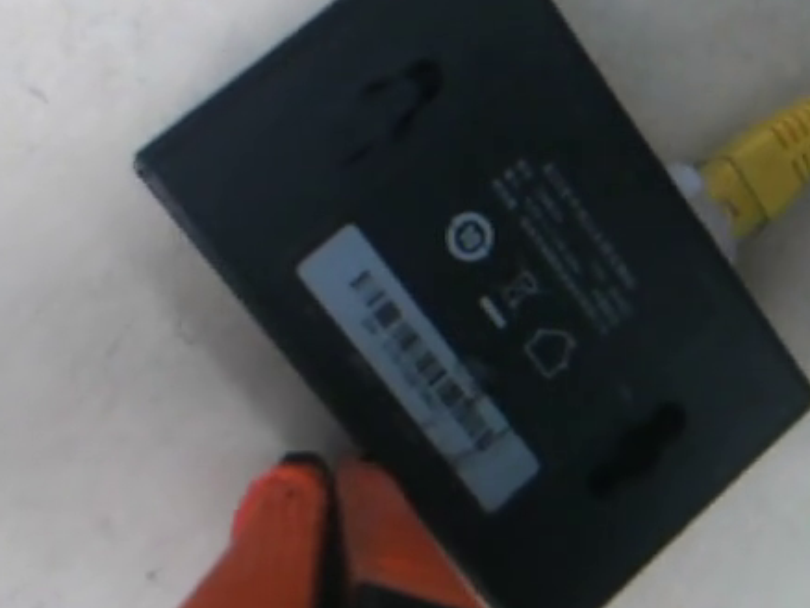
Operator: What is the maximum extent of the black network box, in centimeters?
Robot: 7.7 cm.
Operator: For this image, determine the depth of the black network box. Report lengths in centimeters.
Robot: 10.6 cm.
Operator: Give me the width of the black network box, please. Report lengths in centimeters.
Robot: 5.0 cm.
